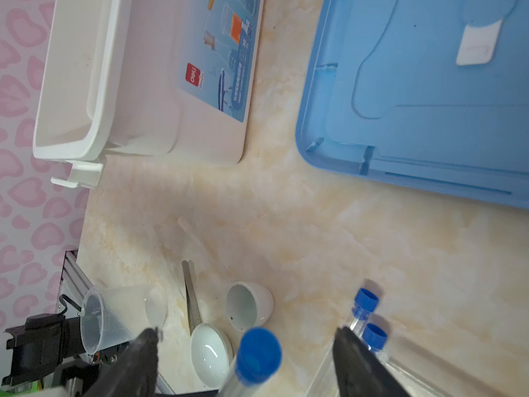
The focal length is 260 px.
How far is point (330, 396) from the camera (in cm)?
22.0
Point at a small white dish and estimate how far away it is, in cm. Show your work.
Pixel: (212, 353)
Edges: (201, 381), (217, 328)
Apparent size = sqrt((217 - 201)^2 + (381 - 328)^2) = 55 px
Actual size: about 6.5 cm
Distance = focal length * actual size / apparent size = 260 * 6.5 / 55 = 30.7 cm
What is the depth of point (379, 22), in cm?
22.1
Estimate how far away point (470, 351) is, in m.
0.166
